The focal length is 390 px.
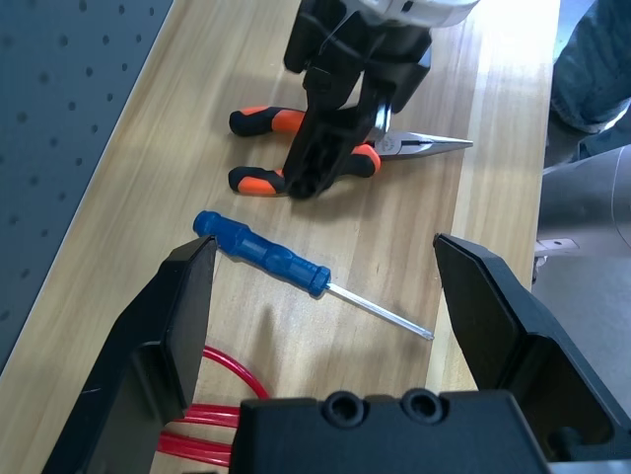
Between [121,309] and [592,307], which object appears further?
[592,307]

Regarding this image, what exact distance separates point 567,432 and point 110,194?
27.1 cm

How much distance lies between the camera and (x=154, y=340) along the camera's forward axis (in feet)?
0.26

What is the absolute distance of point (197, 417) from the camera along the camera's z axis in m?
0.22

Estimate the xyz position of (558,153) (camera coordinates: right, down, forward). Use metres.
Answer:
(0.659, -0.233, 1.041)

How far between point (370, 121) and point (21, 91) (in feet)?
0.57

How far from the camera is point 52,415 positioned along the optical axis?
0.22 meters

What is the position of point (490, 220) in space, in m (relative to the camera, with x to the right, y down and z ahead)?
(0.117, -0.013, 0.257)

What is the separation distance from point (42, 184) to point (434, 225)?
0.24 meters

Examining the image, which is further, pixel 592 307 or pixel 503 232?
pixel 592 307

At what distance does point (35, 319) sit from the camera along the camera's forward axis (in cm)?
23.7

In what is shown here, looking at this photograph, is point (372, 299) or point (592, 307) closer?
point (372, 299)

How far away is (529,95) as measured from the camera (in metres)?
0.28

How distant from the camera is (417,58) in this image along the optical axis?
0.594 ft

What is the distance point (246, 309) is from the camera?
24.0cm

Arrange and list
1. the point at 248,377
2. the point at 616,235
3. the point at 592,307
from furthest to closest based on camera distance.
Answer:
the point at 592,307 → the point at 616,235 → the point at 248,377

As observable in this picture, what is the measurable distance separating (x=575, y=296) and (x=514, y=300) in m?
1.04

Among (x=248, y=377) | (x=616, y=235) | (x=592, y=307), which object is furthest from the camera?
(x=592, y=307)

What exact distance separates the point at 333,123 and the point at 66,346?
20.5 centimetres

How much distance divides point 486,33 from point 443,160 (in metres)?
0.12

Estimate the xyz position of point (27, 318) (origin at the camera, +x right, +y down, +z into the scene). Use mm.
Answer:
(-176, 48, 237)

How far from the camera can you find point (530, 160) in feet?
0.89

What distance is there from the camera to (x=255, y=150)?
10.60 inches
